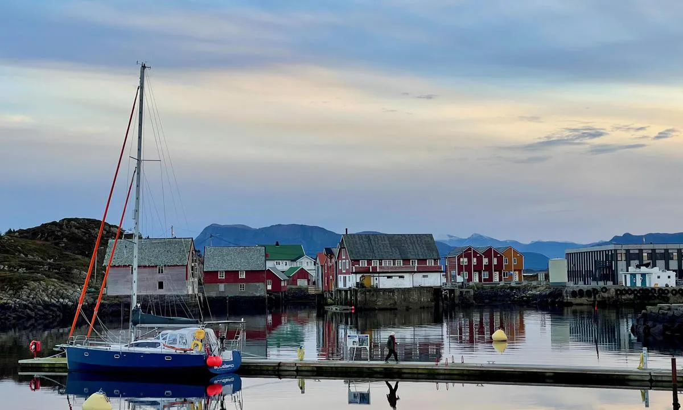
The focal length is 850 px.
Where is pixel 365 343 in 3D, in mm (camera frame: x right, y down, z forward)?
(1148, 6736, 41438)

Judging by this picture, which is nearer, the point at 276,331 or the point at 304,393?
the point at 304,393

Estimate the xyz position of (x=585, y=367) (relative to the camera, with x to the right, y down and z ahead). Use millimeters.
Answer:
(10218, 6784, 35719)

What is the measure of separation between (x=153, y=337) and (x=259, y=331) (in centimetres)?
2302

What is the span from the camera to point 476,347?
2004 inches

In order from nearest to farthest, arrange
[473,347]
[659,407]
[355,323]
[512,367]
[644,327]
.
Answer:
[659,407], [512,367], [473,347], [644,327], [355,323]

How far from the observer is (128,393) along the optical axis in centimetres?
3625

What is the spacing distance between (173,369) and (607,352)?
24.1m

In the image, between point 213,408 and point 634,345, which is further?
point 634,345

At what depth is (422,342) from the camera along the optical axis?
2115 inches

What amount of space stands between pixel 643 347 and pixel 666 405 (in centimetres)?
2151

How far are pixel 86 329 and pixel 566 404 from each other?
5303cm

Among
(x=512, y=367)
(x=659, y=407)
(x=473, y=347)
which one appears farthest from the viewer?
(x=473, y=347)

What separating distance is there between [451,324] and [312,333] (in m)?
13.5

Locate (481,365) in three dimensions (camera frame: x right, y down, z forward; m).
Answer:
(5.99, 6.84, 36.41)

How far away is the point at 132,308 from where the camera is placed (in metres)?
43.3

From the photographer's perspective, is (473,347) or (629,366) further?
(473,347)

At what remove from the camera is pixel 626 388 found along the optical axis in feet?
111

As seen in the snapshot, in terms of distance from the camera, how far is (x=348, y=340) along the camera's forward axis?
4094cm

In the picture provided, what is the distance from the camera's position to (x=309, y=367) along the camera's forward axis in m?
38.1

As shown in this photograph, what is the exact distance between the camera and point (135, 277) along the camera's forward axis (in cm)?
4406

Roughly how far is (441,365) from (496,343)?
57.1ft

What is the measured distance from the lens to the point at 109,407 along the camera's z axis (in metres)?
31.0
